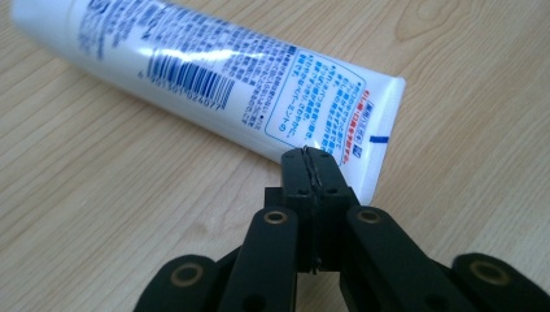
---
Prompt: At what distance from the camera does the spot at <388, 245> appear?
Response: ~6.1 cm

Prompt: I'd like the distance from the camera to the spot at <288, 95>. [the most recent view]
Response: ~10.5 cm

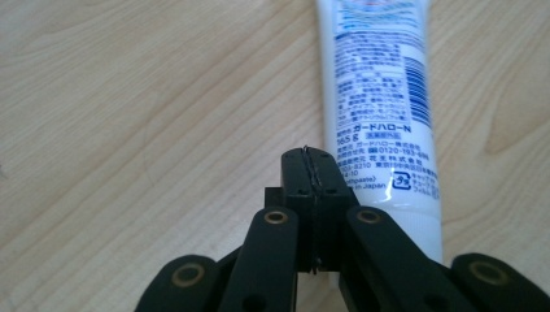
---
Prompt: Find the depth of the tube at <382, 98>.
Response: ~10.6 cm

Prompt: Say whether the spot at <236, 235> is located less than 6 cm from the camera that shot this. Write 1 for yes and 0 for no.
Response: 0

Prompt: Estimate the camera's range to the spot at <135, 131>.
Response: ~15.1 cm

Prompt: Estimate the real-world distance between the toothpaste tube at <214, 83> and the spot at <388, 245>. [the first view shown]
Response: ~7.9 cm

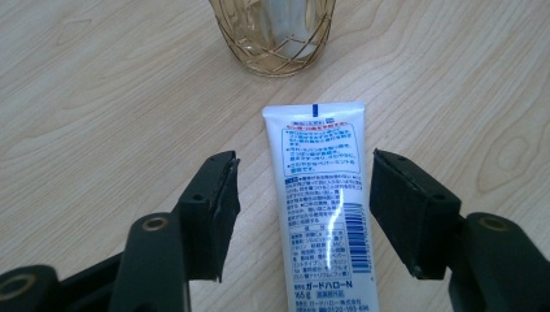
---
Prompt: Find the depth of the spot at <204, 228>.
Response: ~7.0 cm

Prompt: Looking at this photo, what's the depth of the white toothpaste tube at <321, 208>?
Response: ~13.5 cm

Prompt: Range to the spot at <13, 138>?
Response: ~19.2 cm

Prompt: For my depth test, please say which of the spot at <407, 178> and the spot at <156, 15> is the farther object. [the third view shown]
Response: The spot at <156, 15>

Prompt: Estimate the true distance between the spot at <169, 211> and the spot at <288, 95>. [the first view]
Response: ~6.7 cm

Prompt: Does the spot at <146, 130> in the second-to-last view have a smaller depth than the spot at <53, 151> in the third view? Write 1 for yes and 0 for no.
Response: 1

